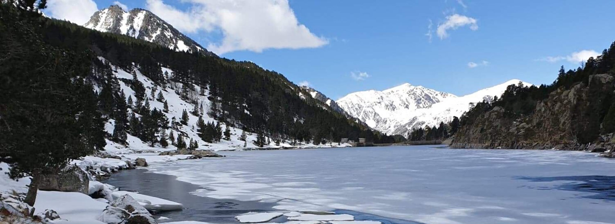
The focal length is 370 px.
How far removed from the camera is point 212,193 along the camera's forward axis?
2284 cm

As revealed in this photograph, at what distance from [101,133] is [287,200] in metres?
56.7

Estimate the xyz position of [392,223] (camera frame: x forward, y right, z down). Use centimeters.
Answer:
(1390, 316, 416)

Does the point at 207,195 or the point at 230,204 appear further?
the point at 207,195

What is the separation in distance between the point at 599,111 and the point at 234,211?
3558 inches

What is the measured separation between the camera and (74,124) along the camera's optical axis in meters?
13.8

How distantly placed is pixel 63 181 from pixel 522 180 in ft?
92.5

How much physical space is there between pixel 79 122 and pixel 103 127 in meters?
59.6

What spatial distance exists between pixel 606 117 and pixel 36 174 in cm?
8592

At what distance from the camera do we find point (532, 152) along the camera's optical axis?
75188 millimetres

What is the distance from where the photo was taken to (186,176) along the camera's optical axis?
35031 millimetres

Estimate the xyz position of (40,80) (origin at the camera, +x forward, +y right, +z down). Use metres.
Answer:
(10.59, -7.56, -0.90)

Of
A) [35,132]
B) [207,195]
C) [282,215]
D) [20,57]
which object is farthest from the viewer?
[207,195]

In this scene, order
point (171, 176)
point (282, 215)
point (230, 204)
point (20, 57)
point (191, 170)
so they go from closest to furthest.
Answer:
point (20, 57) → point (282, 215) → point (230, 204) → point (171, 176) → point (191, 170)

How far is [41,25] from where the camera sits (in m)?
13.1

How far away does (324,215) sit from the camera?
1552 cm

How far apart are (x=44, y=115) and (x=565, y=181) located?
28.9m

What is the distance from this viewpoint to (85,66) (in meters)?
13.5

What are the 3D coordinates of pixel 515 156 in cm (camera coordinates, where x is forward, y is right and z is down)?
(6188, 3438, 733)

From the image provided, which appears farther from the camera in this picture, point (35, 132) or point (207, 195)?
point (207, 195)

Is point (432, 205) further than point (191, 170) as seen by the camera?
No

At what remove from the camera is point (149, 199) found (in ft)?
62.2

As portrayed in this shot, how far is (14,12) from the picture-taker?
36.4ft
